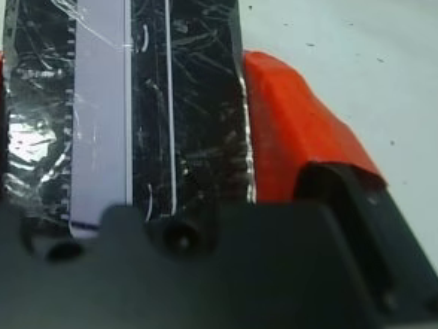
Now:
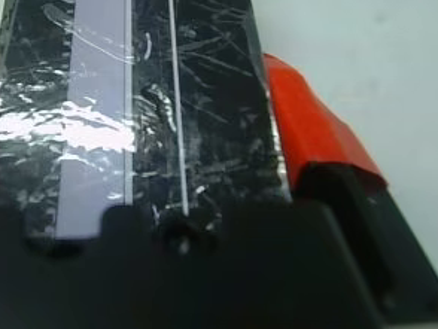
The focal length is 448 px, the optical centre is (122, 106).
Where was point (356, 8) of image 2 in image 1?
[279, 23]
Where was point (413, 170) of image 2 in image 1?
hidden
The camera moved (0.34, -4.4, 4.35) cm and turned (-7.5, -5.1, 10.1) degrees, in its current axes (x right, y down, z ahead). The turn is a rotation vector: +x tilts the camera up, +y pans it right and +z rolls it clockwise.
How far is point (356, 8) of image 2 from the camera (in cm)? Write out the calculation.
Same point in image 1: (279, 23)
Lens distortion: small
With the camera's turn undone = (279, 23) rotated by (7.5, 5.1, -10.1) degrees = (308, -76)
Shift in y = -76 − 8 = -84 px
Pixels from centre = -76 − 106 = -182 px
Depth = (focal length × move down − pixels from centre × move ahead) / shift = (448 × (-4.4) − (-182) × 4.35) / (-84) = (-1971.2 − (-791.7)) / (-84) = -1179.5 / (-84) = 14.0 cm
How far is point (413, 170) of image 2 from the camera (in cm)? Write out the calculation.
Same point in image 1: hidden, so can't triangulate
Depth by eye ≈ 11.0 cm
